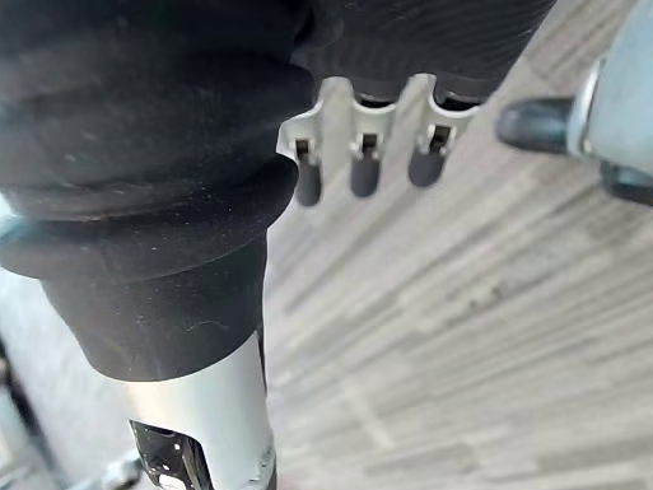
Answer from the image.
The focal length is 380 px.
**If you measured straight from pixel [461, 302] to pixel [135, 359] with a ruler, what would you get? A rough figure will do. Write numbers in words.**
Sixty centimetres

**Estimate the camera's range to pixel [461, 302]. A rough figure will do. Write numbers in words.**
Sixty centimetres

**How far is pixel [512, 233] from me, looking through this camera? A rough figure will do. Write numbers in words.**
Fifty-two centimetres

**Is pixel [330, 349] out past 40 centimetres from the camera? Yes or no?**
Yes

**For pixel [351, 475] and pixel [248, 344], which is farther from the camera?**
Pixel [351, 475]

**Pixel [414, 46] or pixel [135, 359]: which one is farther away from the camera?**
Pixel [414, 46]

